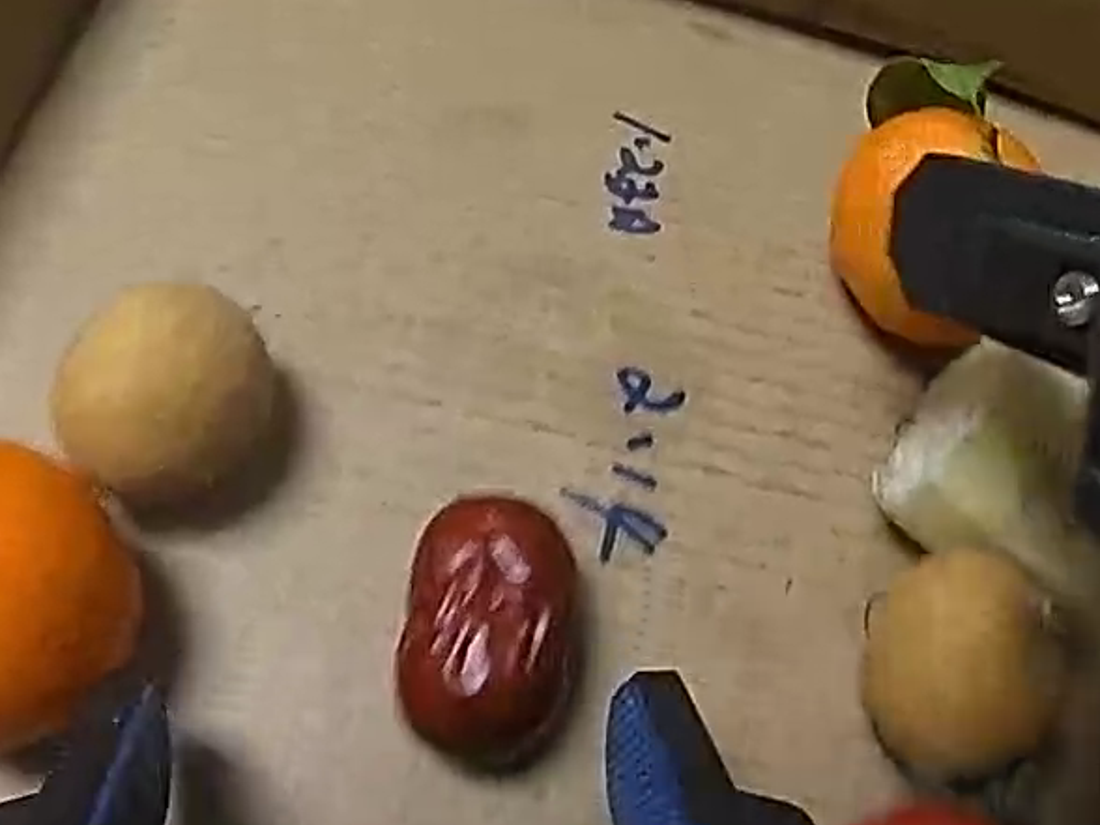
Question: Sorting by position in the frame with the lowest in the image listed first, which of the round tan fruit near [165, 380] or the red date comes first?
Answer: The red date

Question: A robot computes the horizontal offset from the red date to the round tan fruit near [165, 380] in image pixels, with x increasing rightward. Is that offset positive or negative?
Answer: Negative

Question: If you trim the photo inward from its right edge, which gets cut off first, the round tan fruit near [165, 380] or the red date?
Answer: The red date

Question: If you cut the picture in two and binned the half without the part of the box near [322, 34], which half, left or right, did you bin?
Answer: Right

